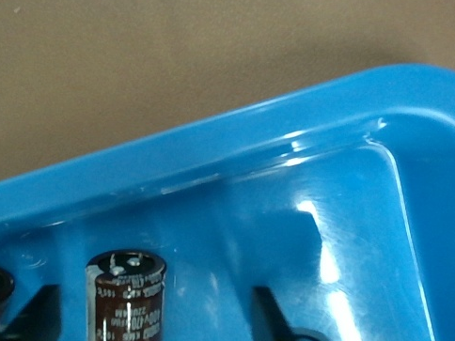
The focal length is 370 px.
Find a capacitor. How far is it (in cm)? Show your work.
Location: (124, 278)
Endpoints: (87, 321), (162, 321)
Size in the image = 162 − 87 = 75 px
Real size ≈ 2.7 cm
Depth = focal length × real size ÷ size in the image = 370 × 2.7 ÷ 75 = 13.3 cm
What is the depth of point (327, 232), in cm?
13.9
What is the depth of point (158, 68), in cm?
14.0
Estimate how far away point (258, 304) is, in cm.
14.0
